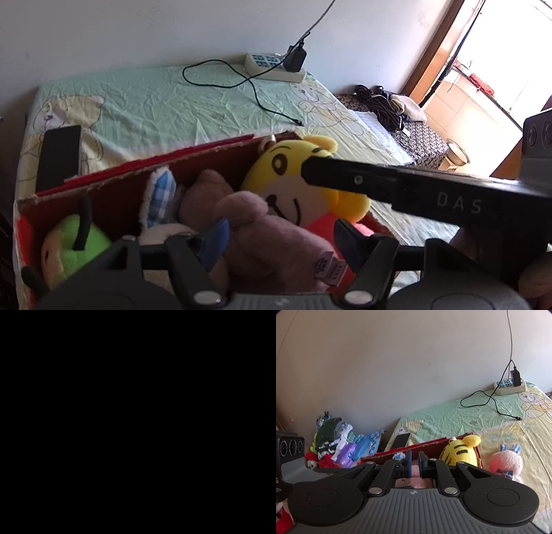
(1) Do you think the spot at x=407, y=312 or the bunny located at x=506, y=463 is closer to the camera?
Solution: the bunny located at x=506, y=463
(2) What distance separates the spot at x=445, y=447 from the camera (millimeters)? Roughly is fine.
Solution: around 213 millimeters
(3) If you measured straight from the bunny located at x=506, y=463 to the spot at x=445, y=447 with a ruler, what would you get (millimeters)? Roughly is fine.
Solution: around 136 millimeters
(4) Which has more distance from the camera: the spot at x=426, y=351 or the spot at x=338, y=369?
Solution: the spot at x=338, y=369
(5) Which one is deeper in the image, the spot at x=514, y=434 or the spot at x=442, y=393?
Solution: the spot at x=442, y=393
